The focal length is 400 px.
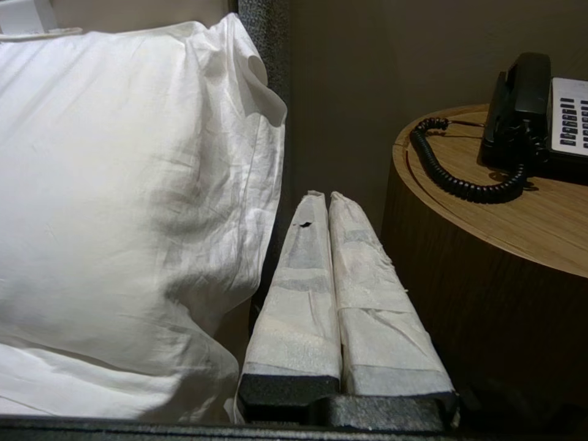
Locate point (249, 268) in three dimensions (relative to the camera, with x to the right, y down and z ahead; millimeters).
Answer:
(-42, 47, 389)

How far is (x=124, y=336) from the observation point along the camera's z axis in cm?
26.4

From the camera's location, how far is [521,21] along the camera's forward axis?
63.7 cm

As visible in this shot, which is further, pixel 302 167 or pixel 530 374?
pixel 302 167

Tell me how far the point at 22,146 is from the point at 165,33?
239 millimetres

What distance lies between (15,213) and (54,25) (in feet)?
1.28

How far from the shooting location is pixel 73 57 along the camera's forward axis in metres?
0.42

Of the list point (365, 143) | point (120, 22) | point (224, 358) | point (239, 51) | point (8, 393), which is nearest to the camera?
point (8, 393)

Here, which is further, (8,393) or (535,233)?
(535,233)

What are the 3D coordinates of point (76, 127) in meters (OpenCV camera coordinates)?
(-0.191, -0.082, 0.348)

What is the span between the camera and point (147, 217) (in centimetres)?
30.3

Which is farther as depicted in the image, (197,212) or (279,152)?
(279,152)

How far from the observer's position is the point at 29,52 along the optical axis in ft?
1.42

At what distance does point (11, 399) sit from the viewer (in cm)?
24.8

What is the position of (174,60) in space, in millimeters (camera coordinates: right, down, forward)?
(-129, -173, 431)

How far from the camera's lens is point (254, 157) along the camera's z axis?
44.2 centimetres

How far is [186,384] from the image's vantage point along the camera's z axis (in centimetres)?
28.2

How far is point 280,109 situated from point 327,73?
0.32 metres

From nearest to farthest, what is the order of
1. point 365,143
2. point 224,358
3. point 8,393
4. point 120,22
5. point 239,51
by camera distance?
point 8,393 → point 224,358 → point 239,51 → point 120,22 → point 365,143

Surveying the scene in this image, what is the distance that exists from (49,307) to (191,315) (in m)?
0.10

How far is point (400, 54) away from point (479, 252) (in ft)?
1.50

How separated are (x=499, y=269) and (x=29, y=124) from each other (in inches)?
17.20

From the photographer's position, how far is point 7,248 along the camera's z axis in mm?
275
